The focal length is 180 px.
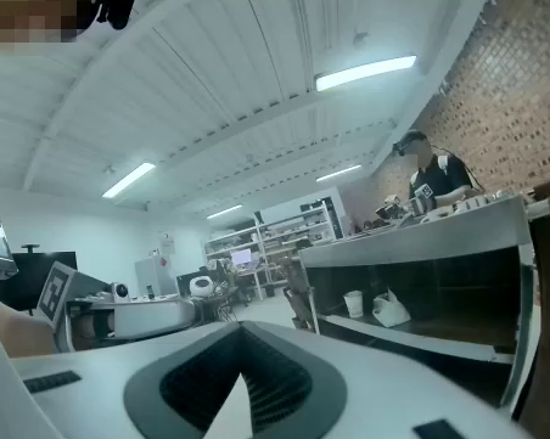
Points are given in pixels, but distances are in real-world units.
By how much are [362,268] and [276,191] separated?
3.712 m

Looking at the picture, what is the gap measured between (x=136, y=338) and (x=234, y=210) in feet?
14.876

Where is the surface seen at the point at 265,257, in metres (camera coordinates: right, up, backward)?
(-0.196, -0.849, -4.071)

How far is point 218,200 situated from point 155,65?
3389mm

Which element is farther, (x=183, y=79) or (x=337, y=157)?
(x=337, y=157)

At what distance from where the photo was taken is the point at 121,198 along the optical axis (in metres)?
2.695

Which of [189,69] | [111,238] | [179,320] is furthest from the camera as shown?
[111,238]

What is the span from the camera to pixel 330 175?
170.90 inches

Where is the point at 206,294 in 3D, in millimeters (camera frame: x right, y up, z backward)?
(-768, -866, -1892)

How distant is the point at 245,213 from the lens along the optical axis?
450.6cm

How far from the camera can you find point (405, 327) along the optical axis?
44.9 centimetres

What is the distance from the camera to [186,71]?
1294 millimetres

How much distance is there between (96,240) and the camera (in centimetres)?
223.8

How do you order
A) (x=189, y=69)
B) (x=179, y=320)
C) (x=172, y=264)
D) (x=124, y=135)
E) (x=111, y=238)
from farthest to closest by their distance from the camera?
(x=172, y=264)
(x=111, y=238)
(x=124, y=135)
(x=189, y=69)
(x=179, y=320)

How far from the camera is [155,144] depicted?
6.711 feet

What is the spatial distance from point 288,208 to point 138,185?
127.14 inches

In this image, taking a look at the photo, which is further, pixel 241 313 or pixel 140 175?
pixel 241 313

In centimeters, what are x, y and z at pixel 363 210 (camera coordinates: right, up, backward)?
(219.1, 21.8, -444.0)

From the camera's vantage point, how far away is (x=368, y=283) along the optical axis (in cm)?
92.5

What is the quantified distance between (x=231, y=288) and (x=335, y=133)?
3122 millimetres

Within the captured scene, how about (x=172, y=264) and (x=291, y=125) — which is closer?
(x=291, y=125)

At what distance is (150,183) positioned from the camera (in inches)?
106.50

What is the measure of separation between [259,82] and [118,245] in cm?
345.4
